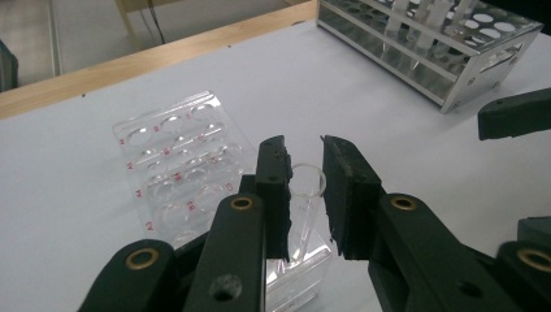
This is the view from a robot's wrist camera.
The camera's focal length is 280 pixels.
Could you estimate how far the spot at pixel (126, 180) is from the camera?
Options: 0.53 m | 0.26 m | 0.37 m | 0.18 m
Answer: 0.26 m
Can you measure the spot at pixel (126, 180) to the spot at pixel (160, 22)?
Options: 3.02 m | 2.06 m | 1.40 m | 4.43 m
Answer: 2.06 m
Now determine: the spot at pixel (143, 260) or the spot at pixel (33, 213), which is farther from the camera?
Options: the spot at pixel (33, 213) | the spot at pixel (143, 260)
Answer: the spot at pixel (33, 213)
From where this photo was taken, how far away is the spot at pixel (243, 70)?
Options: 0.74 m | 0.37 m
Answer: 0.37 m
Is the spot at pixel (160, 22) more in the foreground than the spot at pixel (164, 216)?
Options: No | Yes
Answer: No
